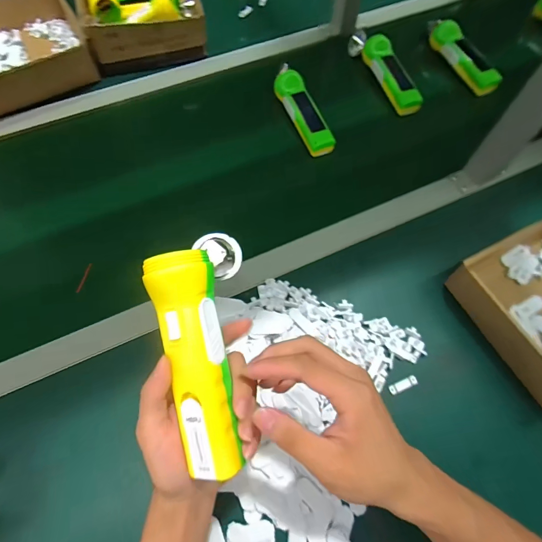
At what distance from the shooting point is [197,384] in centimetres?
23.8

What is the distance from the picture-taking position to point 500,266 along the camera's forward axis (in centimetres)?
48.2

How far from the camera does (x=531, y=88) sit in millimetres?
416

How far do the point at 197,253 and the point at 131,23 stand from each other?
23.47 inches

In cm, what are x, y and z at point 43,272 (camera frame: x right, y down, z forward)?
(-47.6, 0.4, 70.1)

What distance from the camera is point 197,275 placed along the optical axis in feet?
0.80

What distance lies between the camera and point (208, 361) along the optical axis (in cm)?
23.7

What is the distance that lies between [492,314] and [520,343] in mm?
42

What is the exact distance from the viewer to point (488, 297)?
1.326 ft

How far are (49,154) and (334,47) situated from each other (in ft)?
2.08

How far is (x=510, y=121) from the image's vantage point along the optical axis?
454 mm

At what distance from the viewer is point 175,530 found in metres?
0.26

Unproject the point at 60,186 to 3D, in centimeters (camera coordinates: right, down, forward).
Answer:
(-41.4, -16.6, 65.9)

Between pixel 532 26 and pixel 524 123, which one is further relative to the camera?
pixel 532 26

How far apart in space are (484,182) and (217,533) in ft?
2.00

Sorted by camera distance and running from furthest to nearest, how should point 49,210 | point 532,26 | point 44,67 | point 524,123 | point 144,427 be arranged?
point 532,26
point 49,210
point 44,67
point 524,123
point 144,427

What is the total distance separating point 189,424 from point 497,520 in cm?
26.0

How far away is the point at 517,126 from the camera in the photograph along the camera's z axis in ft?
1.49

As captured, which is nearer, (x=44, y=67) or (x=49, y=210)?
(x=44, y=67)

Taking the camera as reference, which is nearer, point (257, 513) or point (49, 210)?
point (257, 513)

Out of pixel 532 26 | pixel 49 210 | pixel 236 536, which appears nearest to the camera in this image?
pixel 236 536

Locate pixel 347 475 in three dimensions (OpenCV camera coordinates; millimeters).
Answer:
(51, 136, 223)

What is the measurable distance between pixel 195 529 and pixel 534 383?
40.5 centimetres
